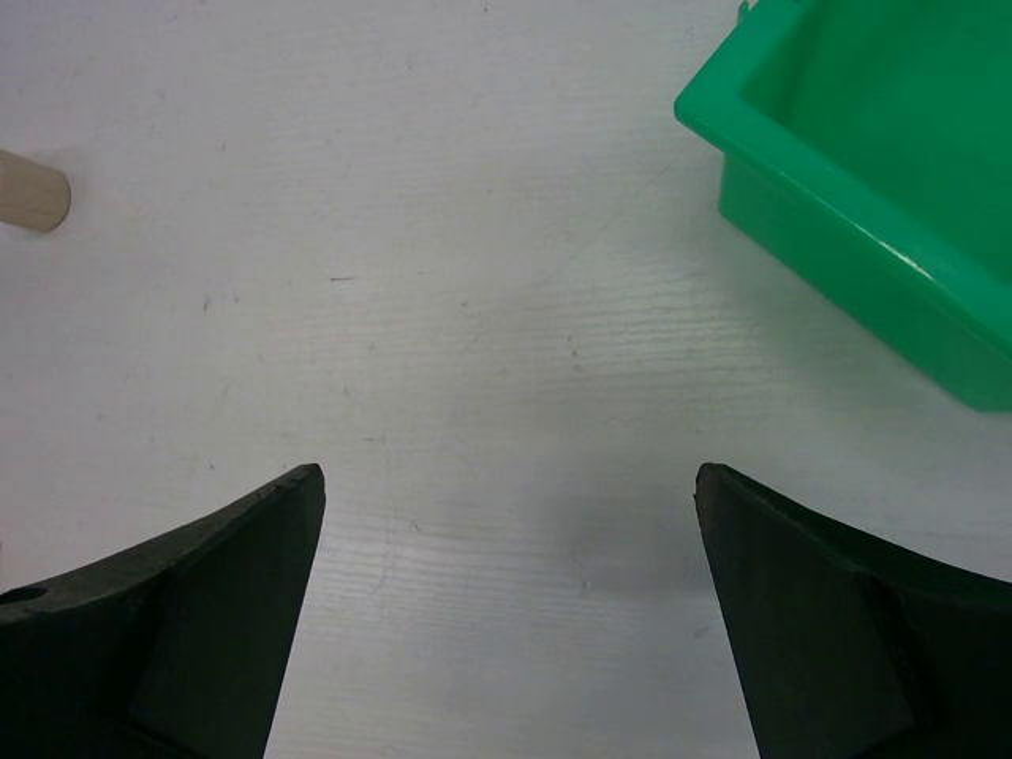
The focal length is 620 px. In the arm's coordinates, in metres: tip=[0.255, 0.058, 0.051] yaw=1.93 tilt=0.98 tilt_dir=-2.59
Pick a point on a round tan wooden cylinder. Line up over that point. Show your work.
Round tan wooden cylinder: pixel (33, 188)
Spot straight below the gripper: (564, 456)
Gap right in the image ≈ -0.222 m
Gap up in the image ≈ 0.110 m
Image right, in the arm's axes = (cos(yaw), sin(yaw)) = (cos(1.93), sin(1.93)) = (-0.352, 0.936)
Image up, in the arm's axes = (-sin(yaw), cos(yaw)) = (-0.936, -0.352)
Move = gap right · image right + gap up · image up = -0.222 · (-0.352, 0.936) + 0.110 · (-0.936, -0.352) = (-0.025, -0.247) m
Goal = tip + move = (0.255, 0.058) + (-0.025, -0.247) = (0.230, -0.189) m
Length of the move = √((-0.025)² + (-0.247)²) = 0.248 m
Lined up to begin with (within 0.02 m)? 0.248 ≥ 0.02, so no
